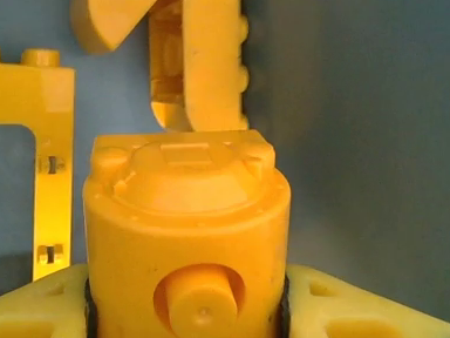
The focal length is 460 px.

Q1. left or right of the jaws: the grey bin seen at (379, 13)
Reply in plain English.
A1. I'm going with right.

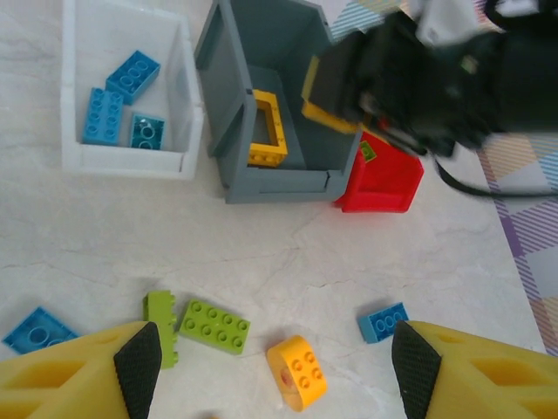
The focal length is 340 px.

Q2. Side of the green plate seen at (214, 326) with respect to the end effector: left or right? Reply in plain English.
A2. Left, as far as I can tell.

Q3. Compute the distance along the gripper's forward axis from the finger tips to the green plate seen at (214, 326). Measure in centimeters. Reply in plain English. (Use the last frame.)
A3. The green plate seen at (214, 326) is 17.2 centimetres ahead.

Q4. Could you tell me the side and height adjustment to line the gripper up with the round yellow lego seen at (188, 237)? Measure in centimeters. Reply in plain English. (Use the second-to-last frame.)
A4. Move the gripper 0.0 centimetres to the left and 3.0 centimetres up.

